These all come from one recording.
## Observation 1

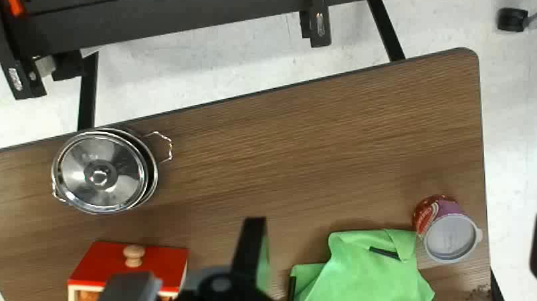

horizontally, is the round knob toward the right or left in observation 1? left
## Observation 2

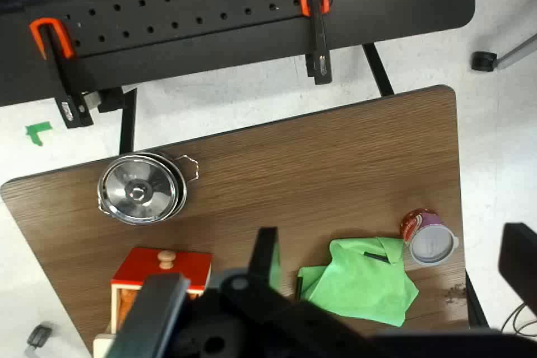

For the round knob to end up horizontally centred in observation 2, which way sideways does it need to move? right
